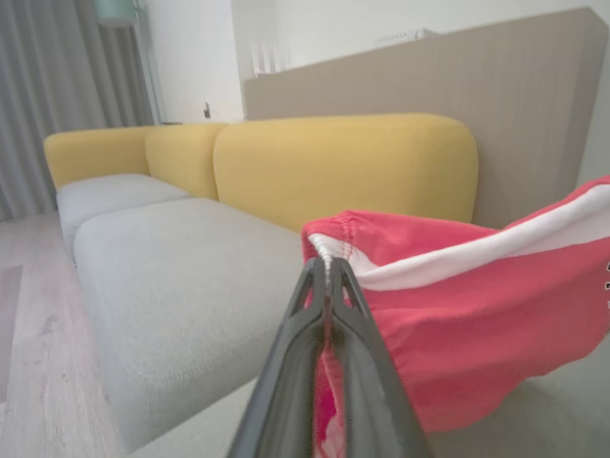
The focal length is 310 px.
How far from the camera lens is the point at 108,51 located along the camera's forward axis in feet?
9.480

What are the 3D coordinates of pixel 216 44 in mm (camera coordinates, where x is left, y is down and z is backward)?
(498, -1049, -1820)

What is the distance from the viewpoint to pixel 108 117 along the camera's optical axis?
299.4 centimetres

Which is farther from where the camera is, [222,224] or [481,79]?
[222,224]

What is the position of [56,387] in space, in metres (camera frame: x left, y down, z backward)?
(0.715, 0.456, -0.884)

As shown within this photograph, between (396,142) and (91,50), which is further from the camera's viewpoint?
(91,50)

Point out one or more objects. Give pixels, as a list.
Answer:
- garment (490,306)

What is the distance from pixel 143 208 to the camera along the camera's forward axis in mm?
1296

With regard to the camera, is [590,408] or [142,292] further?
[142,292]

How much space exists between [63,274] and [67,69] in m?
2.116

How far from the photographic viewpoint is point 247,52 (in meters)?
1.712

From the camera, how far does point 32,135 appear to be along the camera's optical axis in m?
2.685

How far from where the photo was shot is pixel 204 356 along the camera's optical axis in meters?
0.491

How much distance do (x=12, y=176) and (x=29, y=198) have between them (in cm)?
20.7

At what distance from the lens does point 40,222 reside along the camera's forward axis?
2.523m

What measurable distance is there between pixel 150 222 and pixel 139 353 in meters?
0.688

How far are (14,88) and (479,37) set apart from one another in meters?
3.349

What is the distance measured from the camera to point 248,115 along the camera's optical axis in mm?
1780
